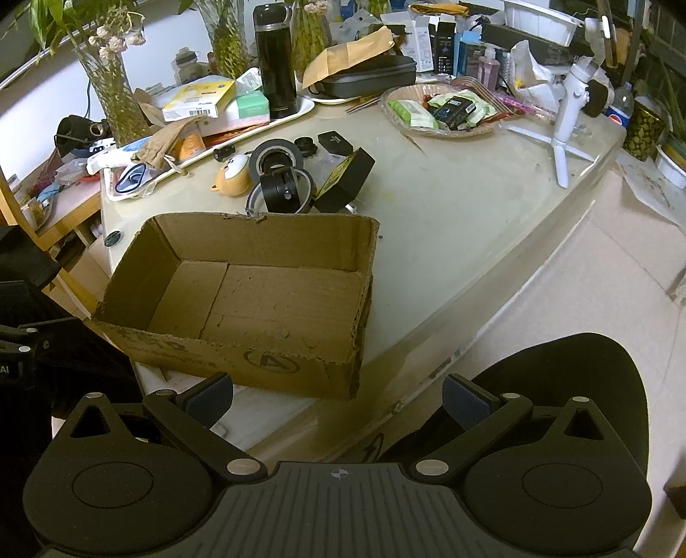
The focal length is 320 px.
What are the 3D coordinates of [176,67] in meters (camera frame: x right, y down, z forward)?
(-0.519, -0.739, 0.735)

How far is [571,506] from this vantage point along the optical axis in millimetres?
37

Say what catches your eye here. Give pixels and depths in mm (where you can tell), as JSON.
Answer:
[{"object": "tall black thermos", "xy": [275, 64], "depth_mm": 467}, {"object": "white tripod stand", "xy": [565, 125], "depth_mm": 405}, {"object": "black chair seat", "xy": [570, 386]}, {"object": "wicker basket", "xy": [441, 112], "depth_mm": 480}, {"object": "pale table", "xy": [471, 223], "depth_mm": 367}]

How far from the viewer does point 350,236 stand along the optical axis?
284mm

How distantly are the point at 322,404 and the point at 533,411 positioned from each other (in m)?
0.20

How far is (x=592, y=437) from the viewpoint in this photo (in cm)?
6.1

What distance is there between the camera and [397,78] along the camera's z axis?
55.2 centimetres

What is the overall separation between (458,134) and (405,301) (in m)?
0.35

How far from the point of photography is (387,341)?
0.29 m

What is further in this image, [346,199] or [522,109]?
[522,109]

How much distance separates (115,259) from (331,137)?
14.90 inches

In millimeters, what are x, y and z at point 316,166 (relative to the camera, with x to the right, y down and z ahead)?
(-33, -194, 447)

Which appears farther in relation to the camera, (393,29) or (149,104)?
(393,29)

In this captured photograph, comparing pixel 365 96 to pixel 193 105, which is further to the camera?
pixel 365 96

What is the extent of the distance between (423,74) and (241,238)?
71.5 cm

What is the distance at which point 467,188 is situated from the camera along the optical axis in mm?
408

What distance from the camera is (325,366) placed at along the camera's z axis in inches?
7.60

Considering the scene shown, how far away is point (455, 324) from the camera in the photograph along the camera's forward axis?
33.1 centimetres
